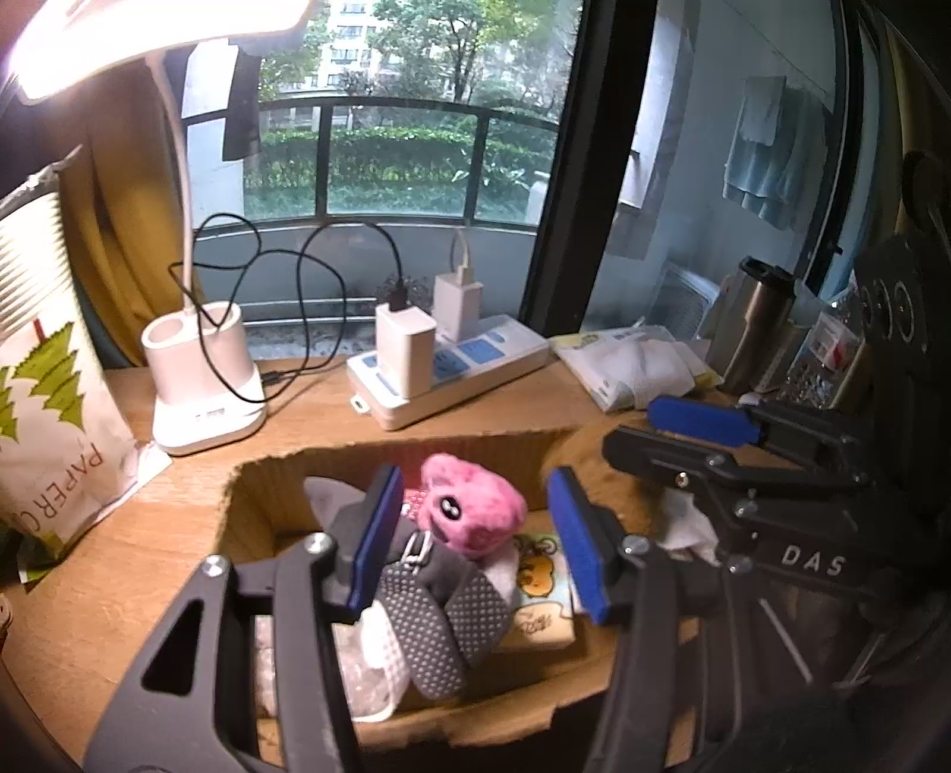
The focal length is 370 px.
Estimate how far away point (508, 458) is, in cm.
19.7
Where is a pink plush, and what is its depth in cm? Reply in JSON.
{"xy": [470, 512], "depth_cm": 14.9}
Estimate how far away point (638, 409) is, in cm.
33.9
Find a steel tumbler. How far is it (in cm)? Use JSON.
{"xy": [755, 327], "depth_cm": 33.3}
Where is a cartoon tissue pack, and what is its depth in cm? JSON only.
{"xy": [541, 601], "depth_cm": 15.4}
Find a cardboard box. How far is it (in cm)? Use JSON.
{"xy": [268, 470], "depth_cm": 15.5}
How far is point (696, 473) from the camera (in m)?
0.105
